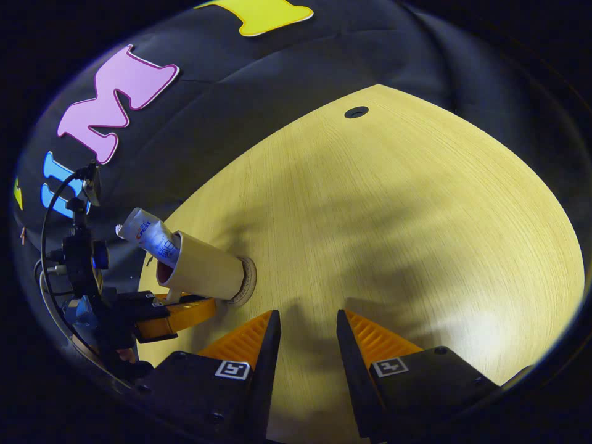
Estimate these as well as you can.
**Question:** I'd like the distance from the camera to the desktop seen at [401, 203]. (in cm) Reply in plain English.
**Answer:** The distance between the camera and the desktop seen at [401, 203] comes out to 19.6 cm.

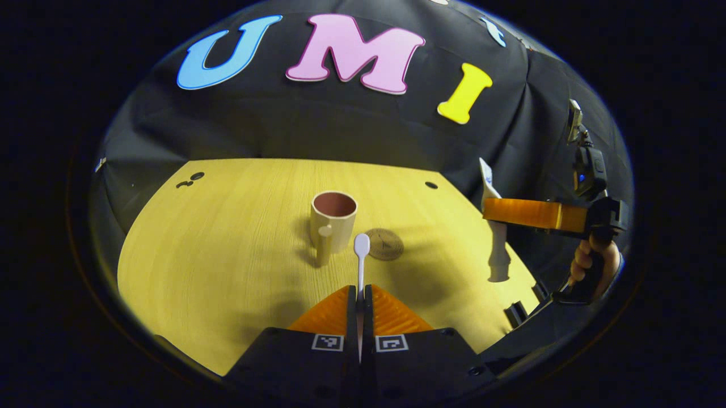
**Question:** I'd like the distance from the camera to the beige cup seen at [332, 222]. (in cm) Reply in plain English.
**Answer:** The distance between the camera and the beige cup seen at [332, 222] comes out to 27.7 cm.

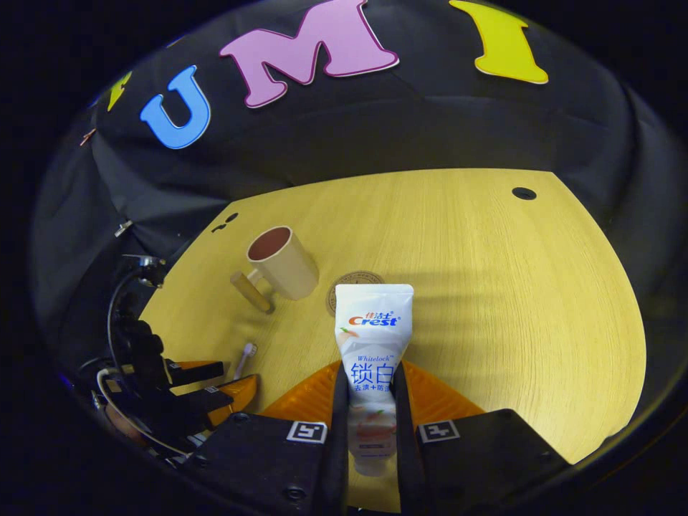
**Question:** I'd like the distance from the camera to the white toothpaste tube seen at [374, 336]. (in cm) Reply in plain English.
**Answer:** The distance between the camera and the white toothpaste tube seen at [374, 336] comes out to 12.3 cm.

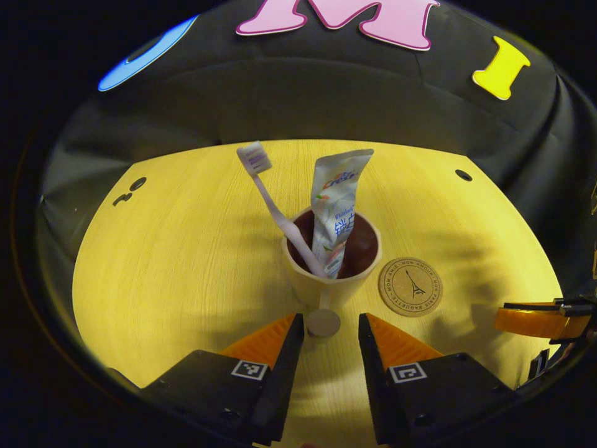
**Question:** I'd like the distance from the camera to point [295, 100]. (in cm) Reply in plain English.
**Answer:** The distance between the camera and point [295, 100] comes out to 34.1 cm.

